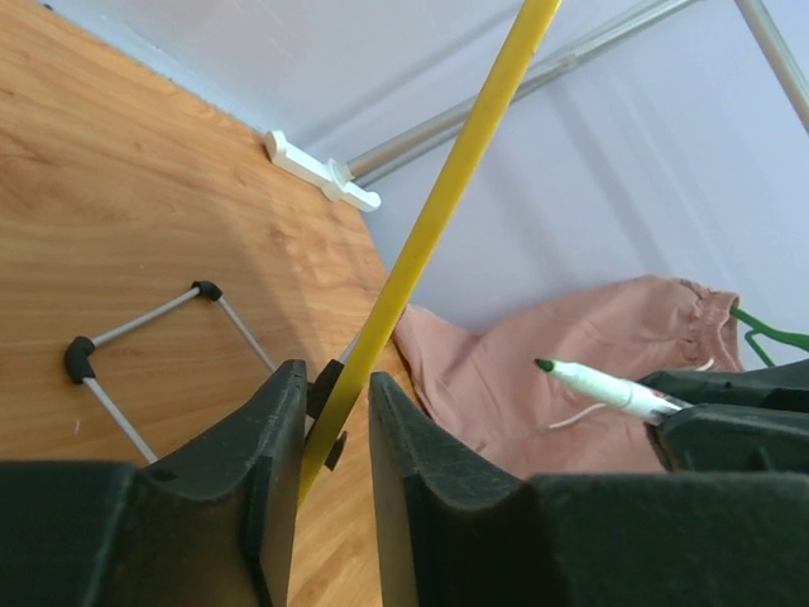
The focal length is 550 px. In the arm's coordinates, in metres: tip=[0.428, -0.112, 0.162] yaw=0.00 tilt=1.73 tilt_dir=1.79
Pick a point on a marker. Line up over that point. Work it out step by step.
Marker: pixel (625, 395)
Spot straight below the gripper: (2, 552)
Offset right in the picture ≈ 0.062 m
Offset up in the picture ≈ 0.009 m
Picture right, in the arm's axes = (cos(yaw), sin(yaw)) = (cos(0.00), sin(0.00)) = (1.000, 0.000)
Picture up, in the arm's axes = (-sin(yaw), cos(yaw)) = (0.000, 1.000)
Move = offset right × picture right + offset up × picture up = 0.062 × (1.000, 0.000) + 0.009 × (0.000, 1.000) = (0.062, 0.009) m
Target = tip + move = (0.428, -0.112) + (0.062, 0.009) = (0.490, -0.103) m
Distance to move = √(0.062² + 0.009²) = 0.063 m
Lined up before the move (within 0.02 m)? 0.063 ≥ 0.02, so no
